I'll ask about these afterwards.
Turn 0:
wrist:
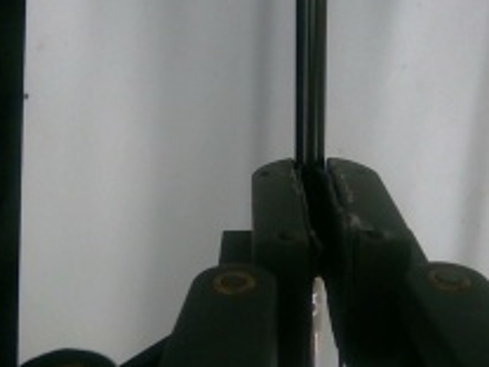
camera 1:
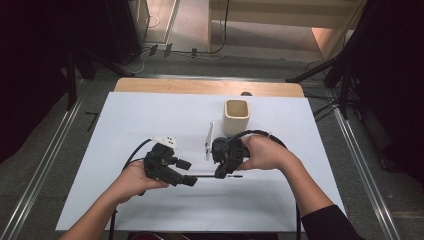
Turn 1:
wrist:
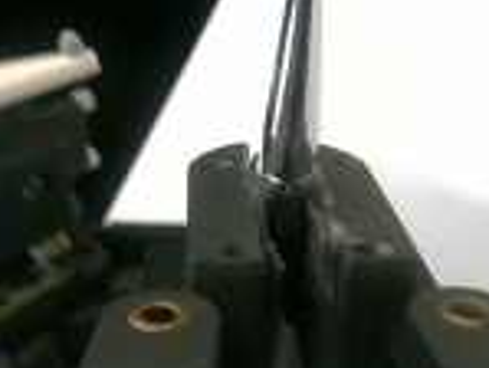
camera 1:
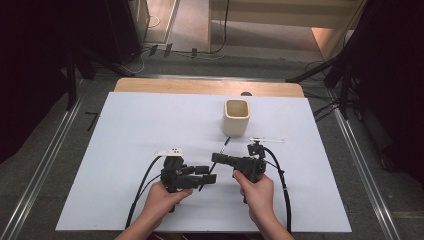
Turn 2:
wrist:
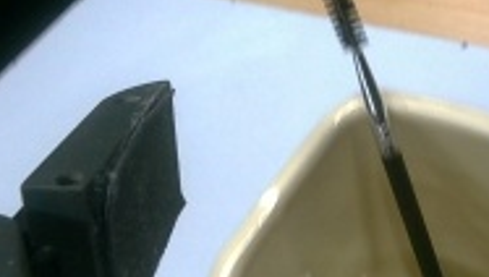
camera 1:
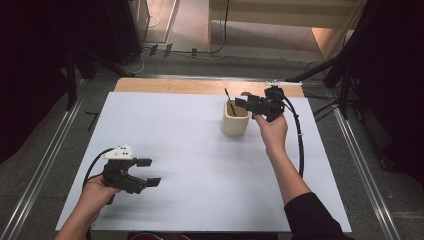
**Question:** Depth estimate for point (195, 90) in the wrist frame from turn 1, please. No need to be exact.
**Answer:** 48 cm

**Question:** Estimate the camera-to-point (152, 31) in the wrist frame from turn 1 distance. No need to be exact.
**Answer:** 93 cm

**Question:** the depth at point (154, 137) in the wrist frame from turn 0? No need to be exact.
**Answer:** 19 cm

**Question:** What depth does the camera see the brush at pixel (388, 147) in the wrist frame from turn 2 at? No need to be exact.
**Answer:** 16 cm

